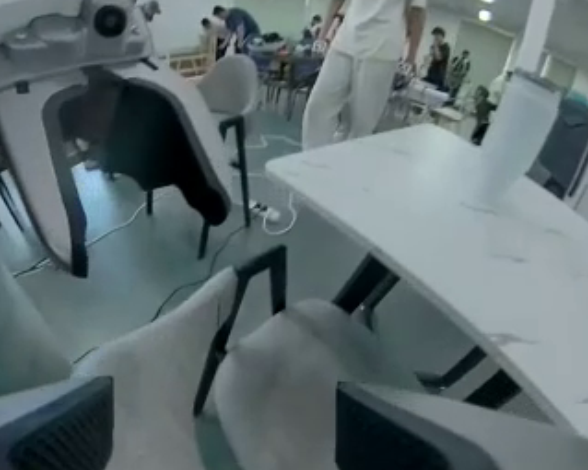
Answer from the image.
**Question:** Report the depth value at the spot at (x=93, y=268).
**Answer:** 111.2 centimetres

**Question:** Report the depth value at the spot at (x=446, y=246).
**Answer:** 38.1 centimetres

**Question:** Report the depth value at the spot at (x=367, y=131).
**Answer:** 168.4 centimetres

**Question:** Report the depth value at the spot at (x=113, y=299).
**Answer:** 102.5 centimetres

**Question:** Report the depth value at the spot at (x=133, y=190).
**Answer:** 160.8 centimetres

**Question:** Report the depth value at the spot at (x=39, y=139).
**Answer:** 7.6 centimetres

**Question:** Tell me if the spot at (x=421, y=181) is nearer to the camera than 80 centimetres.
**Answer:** Yep

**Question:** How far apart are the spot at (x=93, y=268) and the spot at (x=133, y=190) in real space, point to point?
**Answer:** 68.3 centimetres

